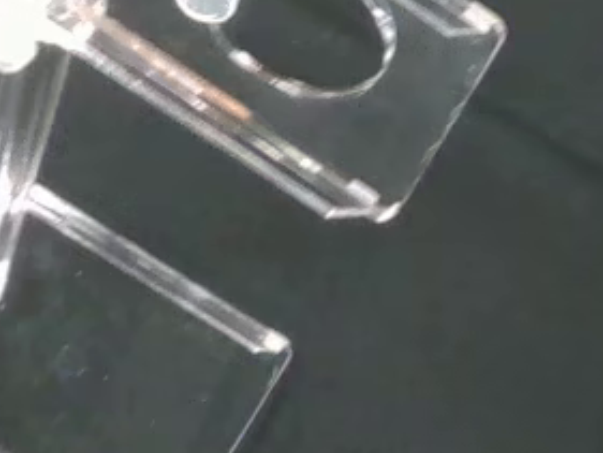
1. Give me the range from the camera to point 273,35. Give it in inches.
Its depth is about 21.9 inches.
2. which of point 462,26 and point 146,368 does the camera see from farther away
Point 146,368 is further.
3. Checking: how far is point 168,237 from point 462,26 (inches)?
7.6 inches
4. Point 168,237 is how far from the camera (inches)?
That's 19.2 inches.
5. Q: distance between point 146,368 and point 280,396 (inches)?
Straight line: 1.9 inches.
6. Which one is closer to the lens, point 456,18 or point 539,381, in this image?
The closer one is point 456,18.
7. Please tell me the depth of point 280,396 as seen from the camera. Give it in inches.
Roughly 18.3 inches from the viewpoint.
